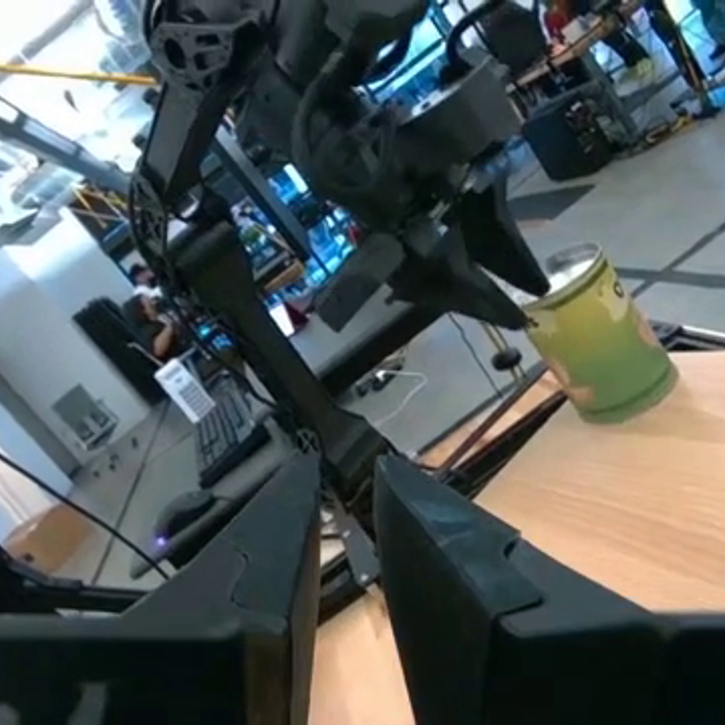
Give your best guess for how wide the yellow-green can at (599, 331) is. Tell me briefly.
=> Probably around 0.063 m.
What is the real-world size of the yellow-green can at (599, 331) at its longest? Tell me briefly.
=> Maybe 0.114 m.
